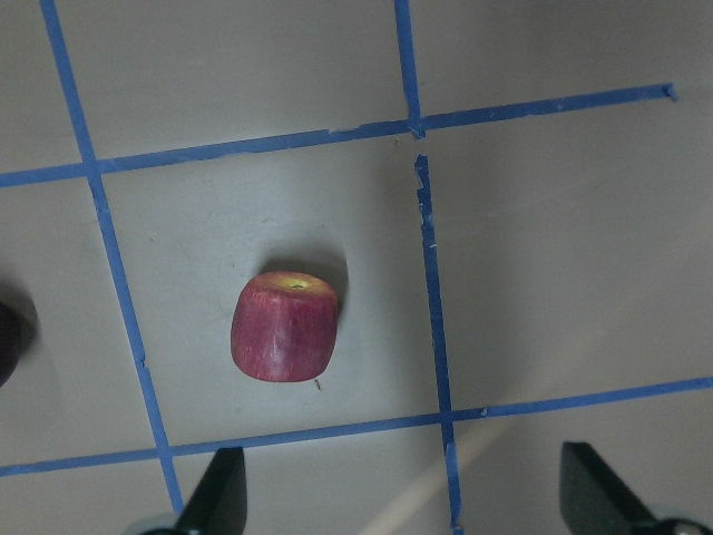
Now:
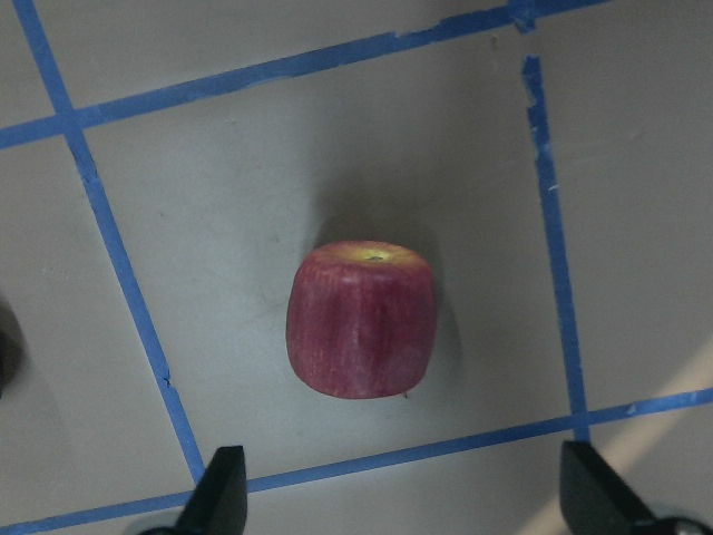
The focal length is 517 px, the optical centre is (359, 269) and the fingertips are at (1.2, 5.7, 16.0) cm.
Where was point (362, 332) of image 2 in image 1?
[279, 336]
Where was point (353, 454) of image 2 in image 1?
[277, 429]
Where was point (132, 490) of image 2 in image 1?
[107, 445]
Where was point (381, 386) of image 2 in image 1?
[289, 374]
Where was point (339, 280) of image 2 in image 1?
[267, 299]
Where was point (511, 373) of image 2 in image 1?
[397, 378]
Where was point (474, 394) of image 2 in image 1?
[369, 390]
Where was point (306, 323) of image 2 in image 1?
[243, 327]
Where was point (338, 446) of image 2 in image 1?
[266, 422]
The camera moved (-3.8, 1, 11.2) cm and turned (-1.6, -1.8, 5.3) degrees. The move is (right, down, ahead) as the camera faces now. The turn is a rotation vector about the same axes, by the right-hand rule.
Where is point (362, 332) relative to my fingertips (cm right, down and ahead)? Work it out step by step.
In image 1: (279, 336)
Lens distortion: small
With the camera's turn undone = (279, 336) rotated by (1.6, 1.8, -5.3) degrees = (302, 327)
Parallax in x = 302 - 362 = -60 px
Pixels from centre = 302 - 359 = -57 px
Depth = (focal length · move right - pixels from centre · move ahead) / parallax = (517 · (-3.8) - (-57) · 11.2) / (-60) = (-1964.6 - (-638.4)) / (-60) = -1326.2 / (-60) = 22.1 cm
Right of the camera = (x - centre x) · depth / focal length = (362 - 359) · 22.1 / 517 = 0.1 cm
Down from the camera = (y - centre y) · depth / focal length = (332 - 269) · 22.1 / 517 = 2.7 cm
Offset = (right, down, depth) - fingertips = (0.1, 2.7, 22.1) - (1.2, 5.7, 16.0) = (-1.1, -3.0, 6.1) cm
Would the fingertips close on that exact spot? no
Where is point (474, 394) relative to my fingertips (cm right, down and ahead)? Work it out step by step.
In image 1: (369, 390)
Lens distortion: small
With the camera's turn undone = (369, 390) rotated by (1.6, 1.8, -5.3) degrees = (396, 373)
Parallax in x = 396 - 474 = -78 px
Pixels from centre = 396 - 359 = 37 px
Depth = (focal length · move right - pixels from centre · move ahead) / parallax = (517 · (-3.8) - 37 · 11.2) / (-78) = (-1964.6 - 414.4) / (-78) = -2379 / (-78) = 30.5 cm
Right of the camera = (x - centre x) · depth / focal length = (474 - 359) · 30.5 / 517 = 6.8 cm
Down from the camera = (y - centre y) · depth / focal length = (394 - 269) · 30.5 / 517 = 7.4 cm
Offset = (right, down, depth) - fingertips = (6.8, 7.4, 30.5) - (1.2, 5.7, 16.0) = (5.6, 1.7, 14.5) cm
Would the fingertips close on that exact spot? no
